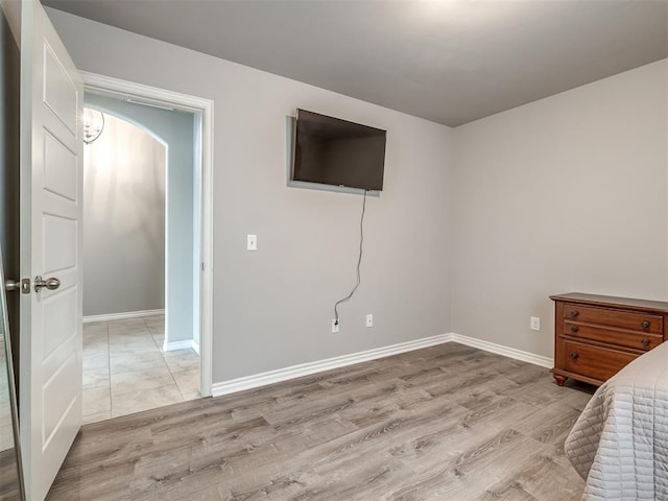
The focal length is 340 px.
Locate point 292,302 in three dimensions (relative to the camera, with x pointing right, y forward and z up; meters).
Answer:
(-0.33, 2.78, -0.42)

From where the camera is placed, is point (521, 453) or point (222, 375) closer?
point (521, 453)

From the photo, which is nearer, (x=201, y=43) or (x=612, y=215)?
(x=201, y=43)

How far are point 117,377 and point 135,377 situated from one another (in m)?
0.14

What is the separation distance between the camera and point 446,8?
1.85 metres

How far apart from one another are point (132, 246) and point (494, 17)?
495 centimetres

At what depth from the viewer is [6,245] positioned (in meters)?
1.42

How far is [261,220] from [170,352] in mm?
1849

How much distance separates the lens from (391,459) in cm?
172

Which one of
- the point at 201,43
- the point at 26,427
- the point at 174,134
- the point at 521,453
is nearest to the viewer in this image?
the point at 26,427

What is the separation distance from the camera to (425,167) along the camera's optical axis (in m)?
3.62

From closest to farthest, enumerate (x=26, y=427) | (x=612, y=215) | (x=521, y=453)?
1. (x=26, y=427)
2. (x=521, y=453)
3. (x=612, y=215)

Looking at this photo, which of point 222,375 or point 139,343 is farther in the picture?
point 139,343

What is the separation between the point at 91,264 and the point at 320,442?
429 centimetres

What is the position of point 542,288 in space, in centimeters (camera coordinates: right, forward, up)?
(186, 307, -34)

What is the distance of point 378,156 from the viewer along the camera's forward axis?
3.10 meters

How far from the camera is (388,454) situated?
1.76 m

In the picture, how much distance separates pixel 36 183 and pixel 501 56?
2.70 metres

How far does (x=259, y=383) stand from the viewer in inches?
103

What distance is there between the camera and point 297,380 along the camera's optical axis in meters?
2.72

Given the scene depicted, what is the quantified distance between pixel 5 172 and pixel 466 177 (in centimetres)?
362

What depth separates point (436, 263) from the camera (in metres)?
3.74

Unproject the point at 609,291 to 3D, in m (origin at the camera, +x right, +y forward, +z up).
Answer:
(2.14, 2.67, -0.32)
